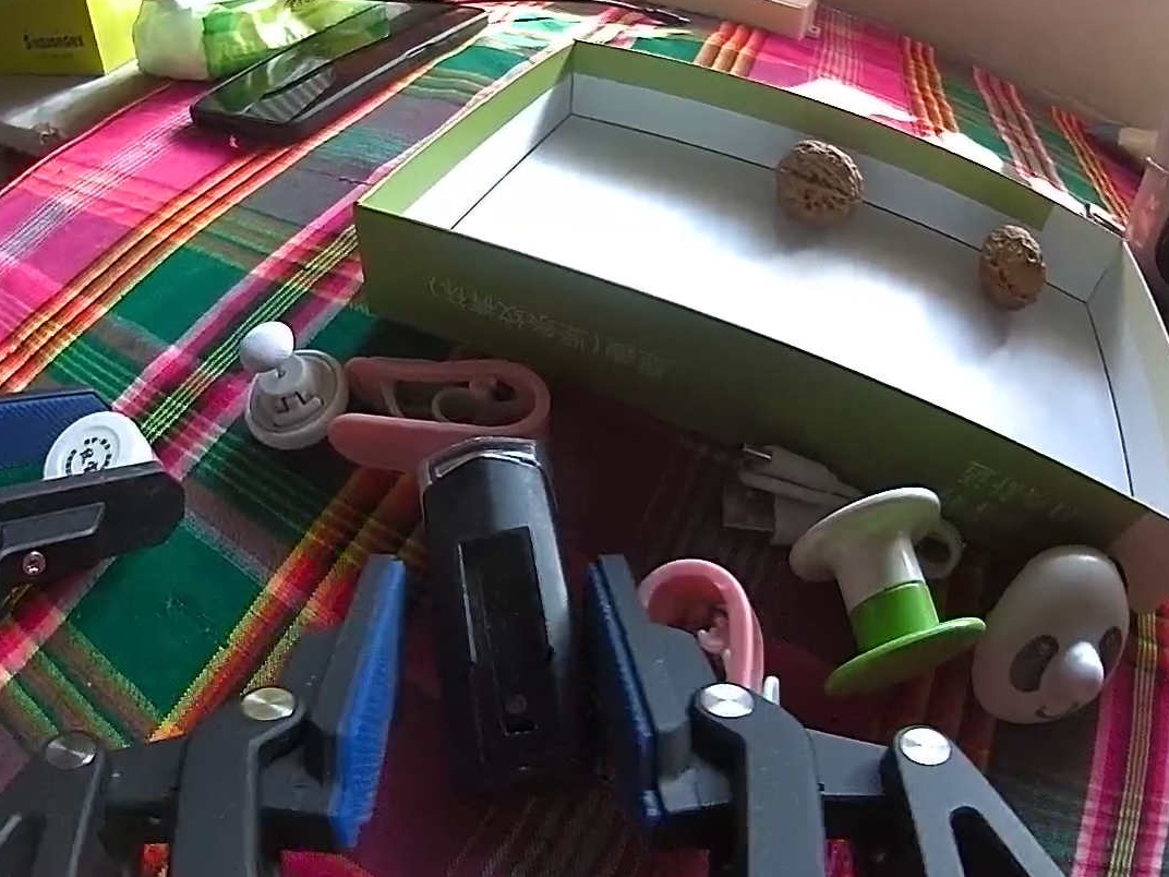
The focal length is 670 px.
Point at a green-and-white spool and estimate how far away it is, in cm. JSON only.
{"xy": [887, 581], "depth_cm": 10.5}
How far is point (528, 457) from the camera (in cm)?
12.7
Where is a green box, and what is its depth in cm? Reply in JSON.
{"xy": [603, 320], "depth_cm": 14.2}
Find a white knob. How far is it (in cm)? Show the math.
Location: (289, 401)
Edge pixels: (249, 389), (346, 380)
Size in the image = sqrt((346 - 249)^2 + (389 - 380)^2) = 97 px
Real size: about 2.3 cm
Depth = focal length * real size / size in the image = 670 * 2.3 / 97 = 15.9 cm
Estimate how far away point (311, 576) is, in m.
0.135
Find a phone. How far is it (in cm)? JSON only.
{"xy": [330, 74], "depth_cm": 28.3}
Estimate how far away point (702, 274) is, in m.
0.193
